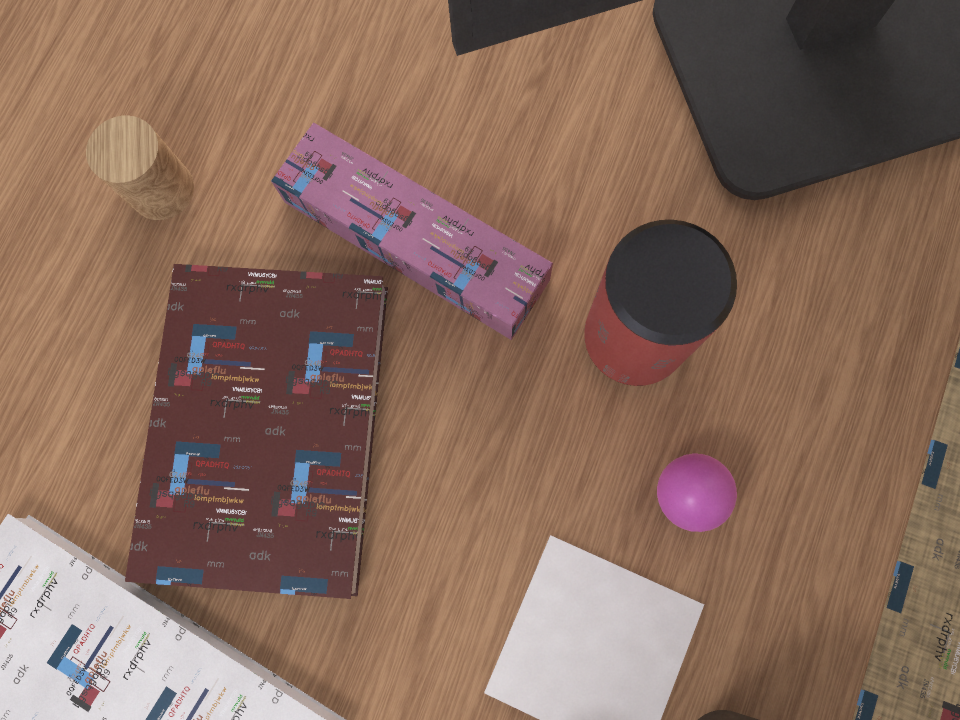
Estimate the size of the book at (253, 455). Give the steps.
Actual span ~ 19.5 cm
Edges: (241, 590), (272, 270)
Span in the image = sqrt((272 - 241)**2 + (590 - 270)**2) = 321 px
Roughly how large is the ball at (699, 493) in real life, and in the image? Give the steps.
Actual span ~ 4.4 cm
Edges: (657, 493), (736, 493)
Span in the image = 736 - 657 = 79 px
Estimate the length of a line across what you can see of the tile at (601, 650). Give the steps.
Actual span ~ 9.9 cm
Edges: (516, 615), (674, 681)
Span in the image = sqrt((674 - 516)**2 + (681 - 615)**2) = 171 px
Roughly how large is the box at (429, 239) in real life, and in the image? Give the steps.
Actual span ~ 18.2 cm
Edges: (290, 155), (534, 303)
Span in the image = sqrt((534 - 290)**2 + (303 - 155)**2) = 285 px
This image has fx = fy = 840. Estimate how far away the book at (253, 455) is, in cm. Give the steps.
Distance from the camera = focal length * actual span / span in the image = 840 * 19.5 / 321 = 51.0 cm
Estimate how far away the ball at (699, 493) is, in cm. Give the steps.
Distance from the camera = focal length * actual span / span in the image = 840 * 4.4 / 79 = 46.8 cm
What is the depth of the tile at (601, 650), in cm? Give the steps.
Distance from the camera = focal length * actual span / span in the image = 840 * 9.9 / 171 = 48.6 cm
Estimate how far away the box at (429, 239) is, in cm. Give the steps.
Distance from the camera = focal length * actual span / span in the image = 840 * 18.2 / 285 = 53.6 cm
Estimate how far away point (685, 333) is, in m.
0.413
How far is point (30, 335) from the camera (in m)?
0.550
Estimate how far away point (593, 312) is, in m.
0.480
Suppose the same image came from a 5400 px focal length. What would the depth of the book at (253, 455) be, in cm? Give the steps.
Distance from the camera = focal length * actual span / span in the image = 5400 * 19.5 / 321 = 328.0 cm
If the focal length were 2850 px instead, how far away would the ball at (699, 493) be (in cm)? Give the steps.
Distance from the camera = focal length * actual span / span in the image = 2850 * 4.4 / 79 = 158.7 cm
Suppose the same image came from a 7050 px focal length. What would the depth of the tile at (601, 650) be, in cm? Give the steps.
Distance from the camera = focal length * actual span / span in the image = 7050 * 9.9 / 171 = 408.2 cm
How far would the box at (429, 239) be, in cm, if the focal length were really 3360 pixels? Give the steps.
Distance from the camera = focal length * actual span / span in the image = 3360 * 18.2 / 285 = 214.6 cm
